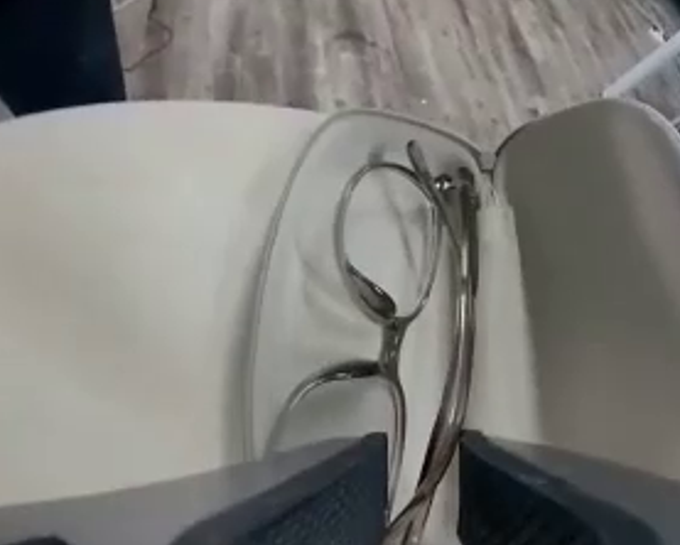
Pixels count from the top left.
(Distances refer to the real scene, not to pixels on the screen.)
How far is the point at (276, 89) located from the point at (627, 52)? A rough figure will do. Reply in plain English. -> That's roughly 208cm.
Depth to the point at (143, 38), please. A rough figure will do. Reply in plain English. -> Looks like 94cm.
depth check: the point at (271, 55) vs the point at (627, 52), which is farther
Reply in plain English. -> That would be the point at (627, 52).
